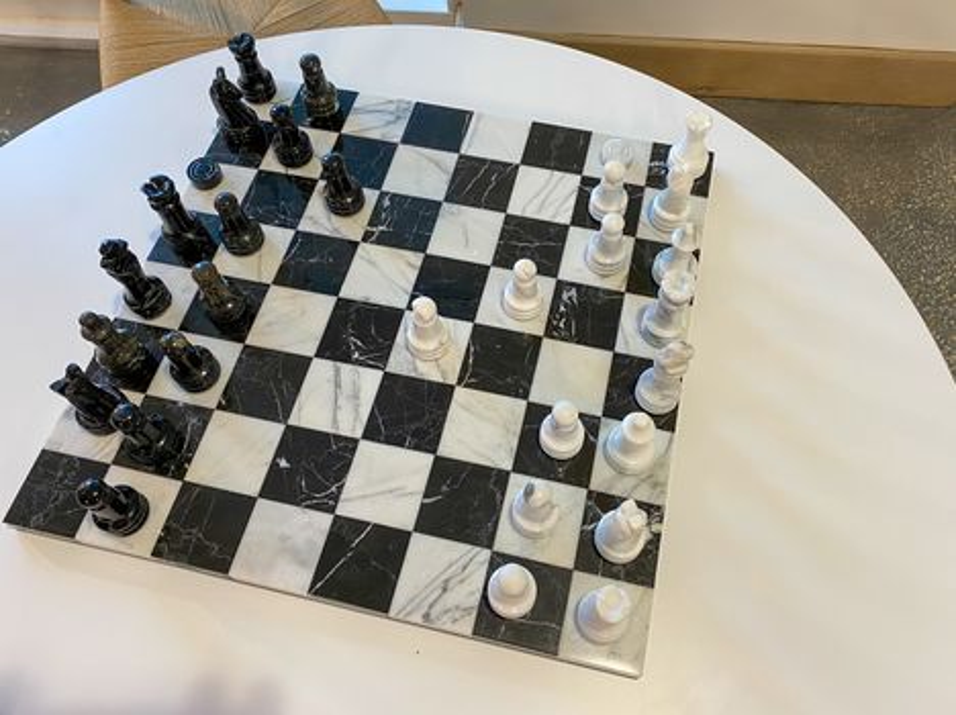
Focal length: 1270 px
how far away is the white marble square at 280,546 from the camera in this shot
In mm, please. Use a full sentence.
The white marble square at 280,546 sits 715 mm from the camera.

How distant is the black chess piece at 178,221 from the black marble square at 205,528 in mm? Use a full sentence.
The segment joining the black marble square at 205,528 and the black chess piece at 178,221 has a length of 198 mm.

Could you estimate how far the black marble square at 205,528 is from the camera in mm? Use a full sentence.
The camera sees the black marble square at 205,528 at a depth of 720 mm.

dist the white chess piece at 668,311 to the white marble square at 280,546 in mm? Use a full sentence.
distance from the white chess piece at 668,311 to the white marble square at 280,546 is roughly 266 mm

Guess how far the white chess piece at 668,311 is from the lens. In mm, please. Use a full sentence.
The camera sees the white chess piece at 668,311 at a depth of 757 mm.

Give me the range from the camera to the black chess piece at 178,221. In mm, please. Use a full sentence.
The black chess piece at 178,221 appears at a camera distance of 792 mm.

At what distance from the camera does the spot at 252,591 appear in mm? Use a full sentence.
The distance from the camera to the spot at 252,591 is 710 mm.

